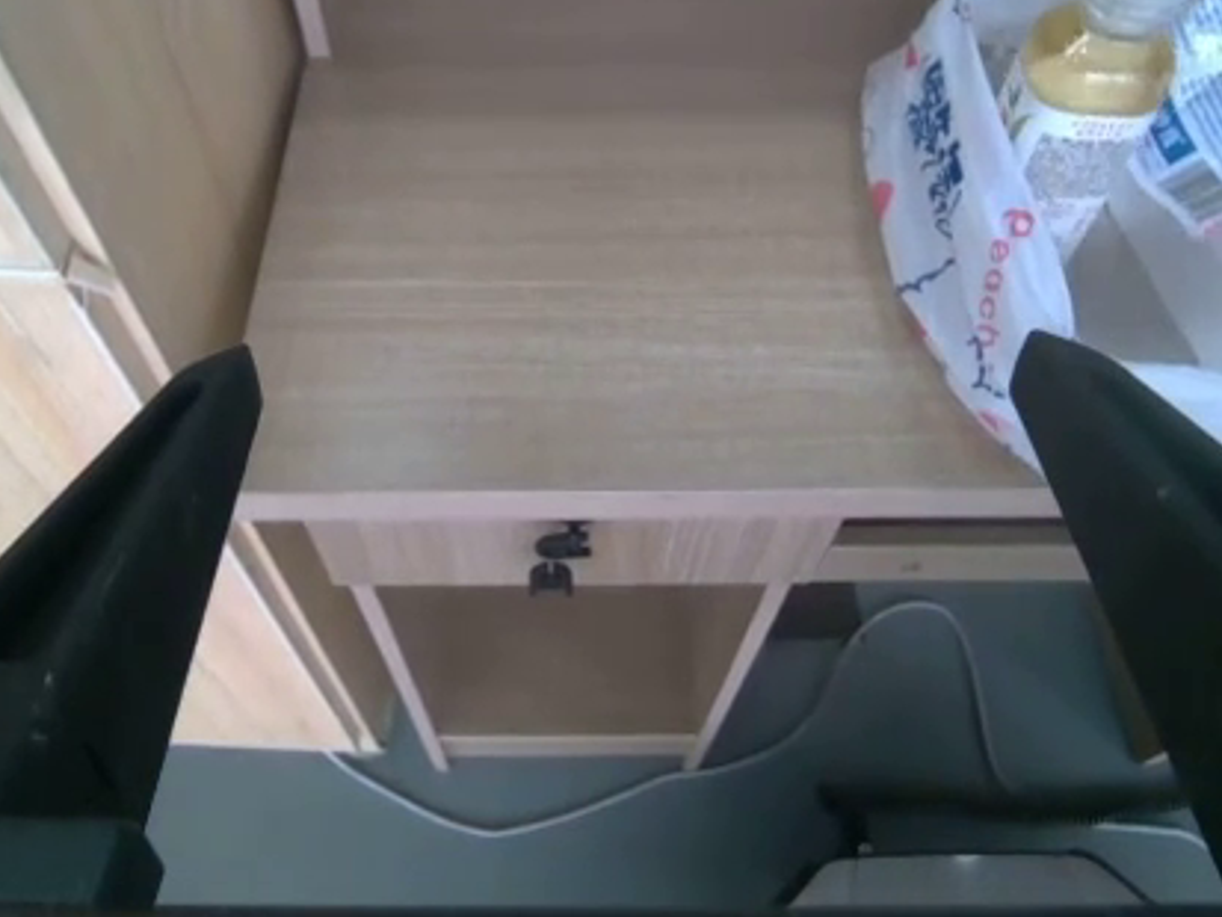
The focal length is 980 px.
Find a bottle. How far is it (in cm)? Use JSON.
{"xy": [1090, 75], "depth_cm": 40.6}
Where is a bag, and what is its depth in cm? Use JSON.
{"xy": [1208, 312], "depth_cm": 46.7}
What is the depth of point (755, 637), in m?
0.701
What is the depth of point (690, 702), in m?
0.970
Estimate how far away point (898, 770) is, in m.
1.033
